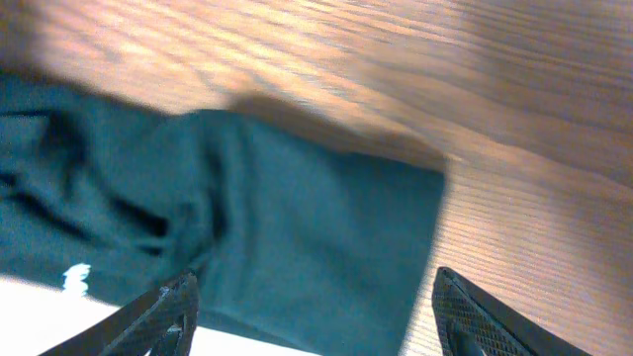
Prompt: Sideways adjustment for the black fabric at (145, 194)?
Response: Left by 126 mm

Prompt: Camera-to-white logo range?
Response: Approx. 247 mm

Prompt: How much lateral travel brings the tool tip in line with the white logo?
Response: Left by 185 mm

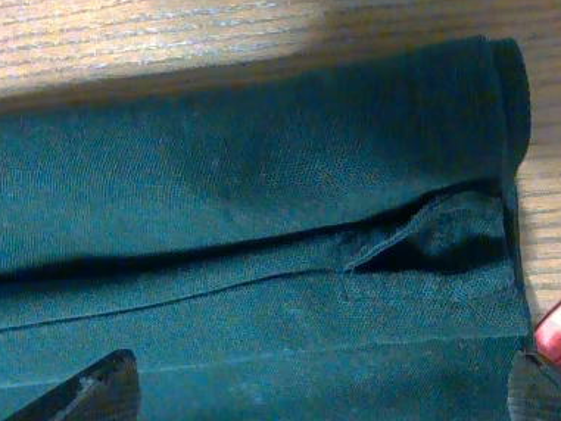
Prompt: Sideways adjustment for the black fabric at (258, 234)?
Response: Left by 20 mm

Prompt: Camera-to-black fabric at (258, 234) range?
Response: Approx. 152 mm

